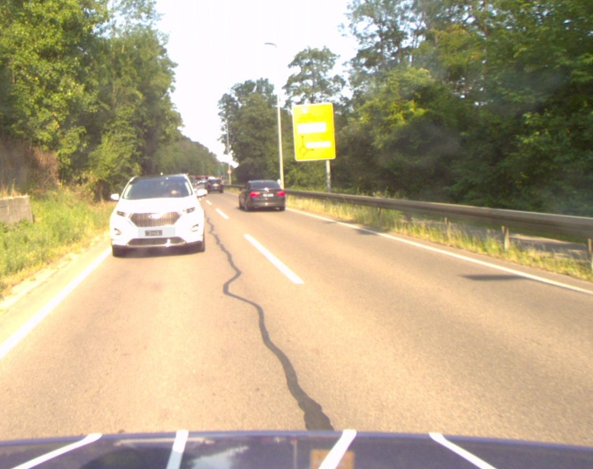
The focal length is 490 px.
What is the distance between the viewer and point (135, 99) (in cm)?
3027

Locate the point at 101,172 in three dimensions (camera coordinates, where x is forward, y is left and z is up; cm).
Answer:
(2522, 1071, 333)

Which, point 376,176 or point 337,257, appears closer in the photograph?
point 337,257

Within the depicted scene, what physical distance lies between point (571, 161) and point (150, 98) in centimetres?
2949

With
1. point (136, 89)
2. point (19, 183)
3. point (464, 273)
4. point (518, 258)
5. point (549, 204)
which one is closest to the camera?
point (464, 273)

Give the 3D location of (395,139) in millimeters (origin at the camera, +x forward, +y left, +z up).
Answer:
(21522, -3747, 3947)

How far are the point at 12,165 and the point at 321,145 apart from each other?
64.3 ft

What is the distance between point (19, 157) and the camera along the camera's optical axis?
1578cm

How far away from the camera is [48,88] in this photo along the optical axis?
23.4 meters

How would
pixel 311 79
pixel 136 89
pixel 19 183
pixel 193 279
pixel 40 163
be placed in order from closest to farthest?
1. pixel 193 279
2. pixel 19 183
3. pixel 40 163
4. pixel 136 89
5. pixel 311 79

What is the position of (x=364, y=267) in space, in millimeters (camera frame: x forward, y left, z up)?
(9234, -1039, -540)

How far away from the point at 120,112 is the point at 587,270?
1000 inches

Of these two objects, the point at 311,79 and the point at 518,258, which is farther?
the point at 311,79

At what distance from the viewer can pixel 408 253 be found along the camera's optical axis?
10959 millimetres

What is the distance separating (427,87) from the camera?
71.0 feet

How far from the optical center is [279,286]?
7.65 m

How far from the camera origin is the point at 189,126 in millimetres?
53198

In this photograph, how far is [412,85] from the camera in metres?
21.6

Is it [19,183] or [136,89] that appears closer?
[19,183]

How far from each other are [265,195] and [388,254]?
8.99m

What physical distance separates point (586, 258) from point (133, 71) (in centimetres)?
2730

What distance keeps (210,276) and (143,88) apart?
29068mm

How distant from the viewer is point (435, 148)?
2295 cm
